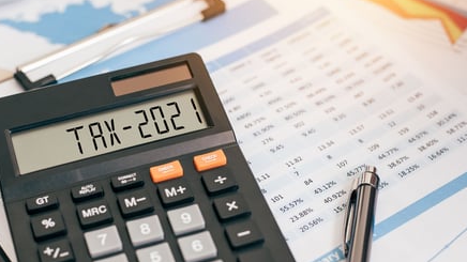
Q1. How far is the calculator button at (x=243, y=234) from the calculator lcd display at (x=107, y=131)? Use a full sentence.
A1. From the calculator button at (x=243, y=234) to the calculator lcd display at (x=107, y=131) it is 93 millimeters.

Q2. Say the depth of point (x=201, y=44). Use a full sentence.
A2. Relative to the camera, point (x=201, y=44) sits at a depth of 676 millimeters.

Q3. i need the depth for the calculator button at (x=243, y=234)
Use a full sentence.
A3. The calculator button at (x=243, y=234) lies at roughly 536 millimeters from the camera.

